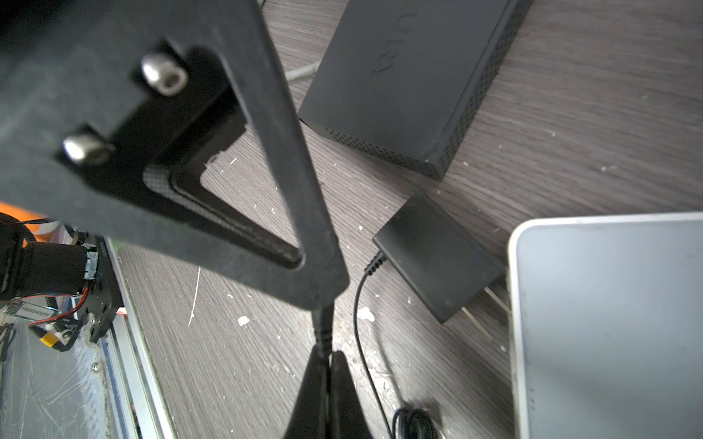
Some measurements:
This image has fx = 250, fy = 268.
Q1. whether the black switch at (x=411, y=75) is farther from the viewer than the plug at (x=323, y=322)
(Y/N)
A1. Y.

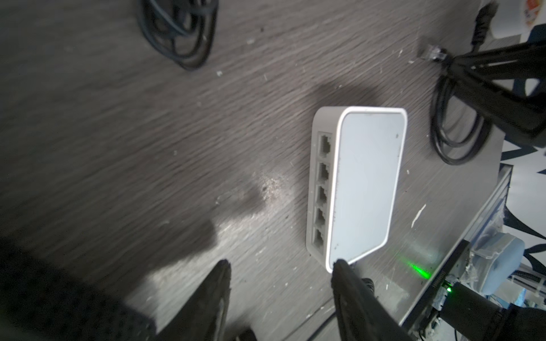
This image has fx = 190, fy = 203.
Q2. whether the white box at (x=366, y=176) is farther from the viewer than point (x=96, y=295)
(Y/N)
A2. Y.

